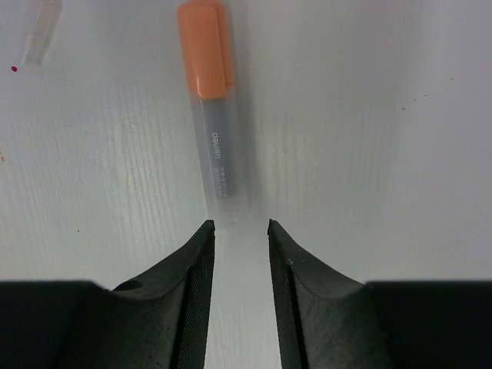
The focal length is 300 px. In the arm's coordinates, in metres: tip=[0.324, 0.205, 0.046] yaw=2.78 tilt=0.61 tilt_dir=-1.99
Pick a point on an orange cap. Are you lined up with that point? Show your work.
Orange cap: at (202, 18)
Spot straight below the gripper: (238, 204)
Offset right in the picture ≈ -0.017 m
Offset up in the picture ≈ 0.098 m
Picture right, in the arm's axes = (cos(yaw), sin(yaw)) = (cos(2.78), sin(2.78)) = (-0.935, 0.354)
Picture up, in the arm's axes = (-sin(yaw), cos(yaw)) = (-0.354, -0.935)
Move = offset right · picture right + offset up · picture up = -0.017 · (-0.935, 0.354) + 0.098 · (-0.354, -0.935) = (-0.019, -0.098) m
Target = tip + move = (0.324, 0.205) + (-0.019, -0.098) = (0.305, 0.107) m
Length of the move = √((-0.019)² + (-0.098)²) = 0.100 m
Lined up (within 0.02 m)? 0.100 ≥ 0.02, so no
